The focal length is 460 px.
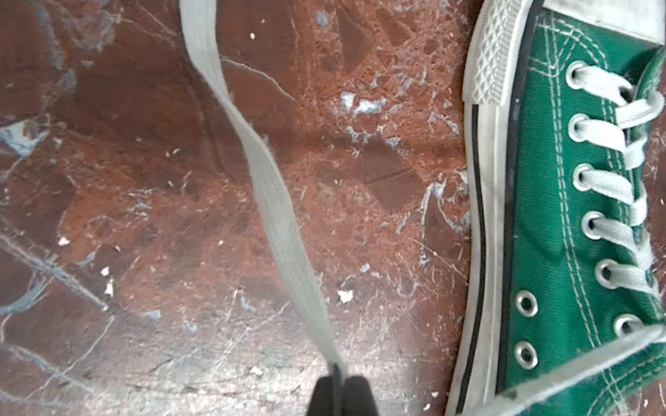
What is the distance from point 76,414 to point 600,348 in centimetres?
18.1

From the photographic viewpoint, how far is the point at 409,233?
197mm

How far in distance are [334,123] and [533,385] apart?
0.12 meters

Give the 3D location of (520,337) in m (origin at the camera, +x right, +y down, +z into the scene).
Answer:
(0.071, 0.044, 0.179)

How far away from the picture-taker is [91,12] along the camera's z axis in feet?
0.46

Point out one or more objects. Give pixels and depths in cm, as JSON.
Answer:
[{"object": "top eyelets", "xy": [627, 325], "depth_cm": 17.1}]

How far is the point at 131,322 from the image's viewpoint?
0.16 meters

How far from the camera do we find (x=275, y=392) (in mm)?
188

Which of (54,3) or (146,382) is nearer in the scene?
(54,3)

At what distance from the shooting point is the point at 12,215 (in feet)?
0.47

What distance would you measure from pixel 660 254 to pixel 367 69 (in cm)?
20.3

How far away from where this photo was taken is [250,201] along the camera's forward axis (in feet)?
0.56

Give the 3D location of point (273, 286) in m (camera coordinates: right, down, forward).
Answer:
(-0.022, 0.026, 0.179)

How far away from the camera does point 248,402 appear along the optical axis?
184 mm

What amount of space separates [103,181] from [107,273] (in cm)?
2.9

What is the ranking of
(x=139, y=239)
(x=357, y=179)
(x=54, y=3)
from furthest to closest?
1. (x=357, y=179)
2. (x=139, y=239)
3. (x=54, y=3)

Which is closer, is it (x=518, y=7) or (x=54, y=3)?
(x=54, y=3)

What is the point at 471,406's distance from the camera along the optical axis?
0.661ft
